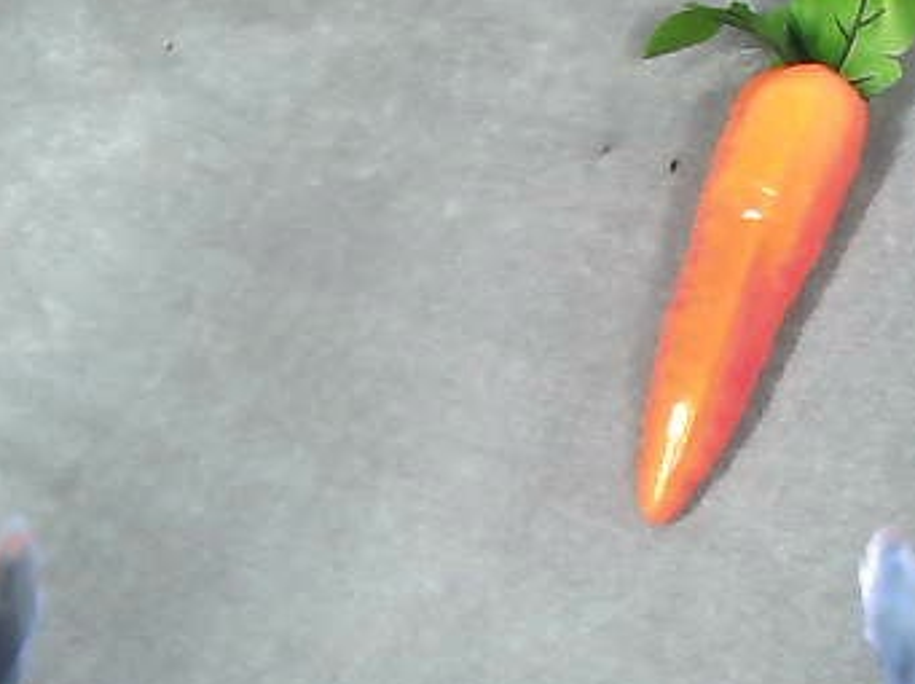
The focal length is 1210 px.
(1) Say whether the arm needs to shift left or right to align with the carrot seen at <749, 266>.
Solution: right
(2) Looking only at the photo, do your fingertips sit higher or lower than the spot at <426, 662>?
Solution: higher
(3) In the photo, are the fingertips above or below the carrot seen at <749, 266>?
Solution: below
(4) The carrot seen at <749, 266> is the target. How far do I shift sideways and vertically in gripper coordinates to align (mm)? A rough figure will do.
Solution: right: 82 and down: 35
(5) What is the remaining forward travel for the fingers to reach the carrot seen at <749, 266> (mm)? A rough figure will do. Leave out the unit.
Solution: 211
